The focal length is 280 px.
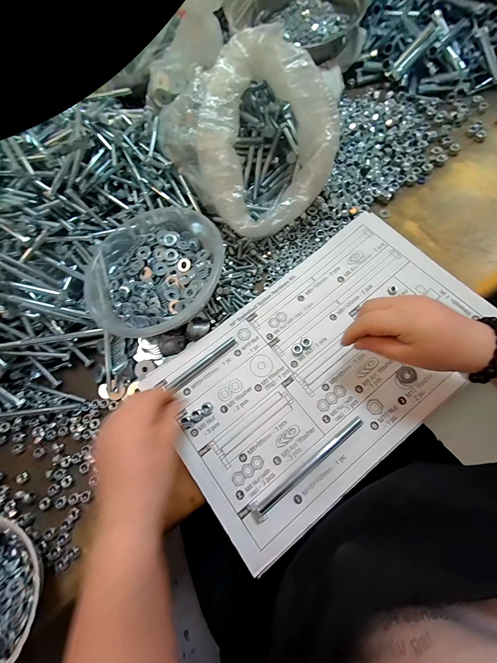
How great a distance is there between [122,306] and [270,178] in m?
0.31

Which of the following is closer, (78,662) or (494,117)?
(78,662)

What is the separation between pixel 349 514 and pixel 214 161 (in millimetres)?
419

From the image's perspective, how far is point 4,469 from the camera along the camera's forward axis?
1.208ft

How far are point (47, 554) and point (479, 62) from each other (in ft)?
3.33

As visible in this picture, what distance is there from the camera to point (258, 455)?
0.31m

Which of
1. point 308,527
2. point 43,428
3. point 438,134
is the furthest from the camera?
point 438,134

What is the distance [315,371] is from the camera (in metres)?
0.34

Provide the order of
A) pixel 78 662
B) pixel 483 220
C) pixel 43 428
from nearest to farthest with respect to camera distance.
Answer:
pixel 78 662, pixel 43 428, pixel 483 220

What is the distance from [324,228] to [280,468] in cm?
35.4

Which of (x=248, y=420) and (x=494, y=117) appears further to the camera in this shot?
(x=494, y=117)

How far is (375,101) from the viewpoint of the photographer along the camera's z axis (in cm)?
52.5

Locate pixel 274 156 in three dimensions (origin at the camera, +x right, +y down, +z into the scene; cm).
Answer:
(4.4, -29.0, 46.3)

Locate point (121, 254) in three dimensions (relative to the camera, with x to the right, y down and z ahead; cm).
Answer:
(-19.1, -11.6, 41.9)

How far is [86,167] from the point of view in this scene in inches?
16.40

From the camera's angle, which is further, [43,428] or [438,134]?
[438,134]

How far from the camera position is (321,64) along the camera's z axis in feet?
1.75

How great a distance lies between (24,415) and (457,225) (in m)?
0.68

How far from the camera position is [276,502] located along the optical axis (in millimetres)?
289

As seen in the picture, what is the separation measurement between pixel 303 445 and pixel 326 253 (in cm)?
25.8

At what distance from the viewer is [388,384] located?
326 mm

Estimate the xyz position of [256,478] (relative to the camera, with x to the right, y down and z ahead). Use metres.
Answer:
(0.009, 0.160, 0.304)

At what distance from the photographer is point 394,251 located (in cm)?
37.4
